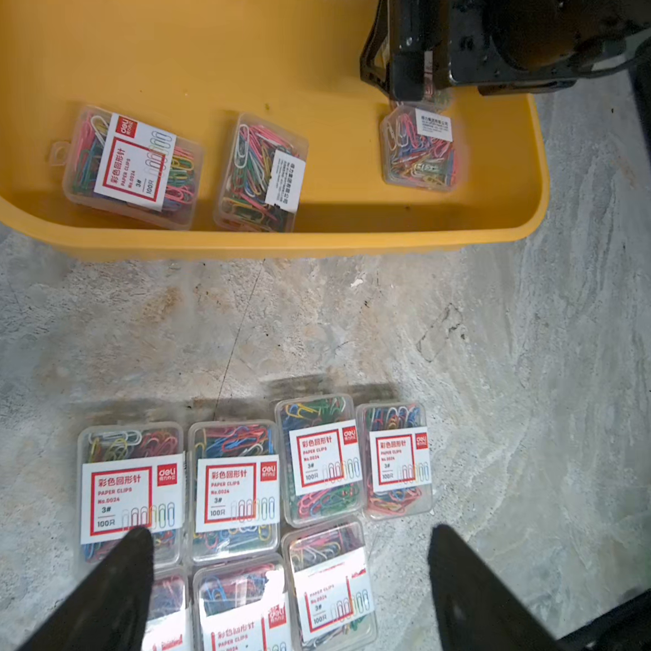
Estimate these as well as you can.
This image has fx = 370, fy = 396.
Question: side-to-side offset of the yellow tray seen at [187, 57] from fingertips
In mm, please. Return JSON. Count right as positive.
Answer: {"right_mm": -71}

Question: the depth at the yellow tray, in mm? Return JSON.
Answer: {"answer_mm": 260}

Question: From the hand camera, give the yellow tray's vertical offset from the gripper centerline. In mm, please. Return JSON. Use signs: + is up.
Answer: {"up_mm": 128}

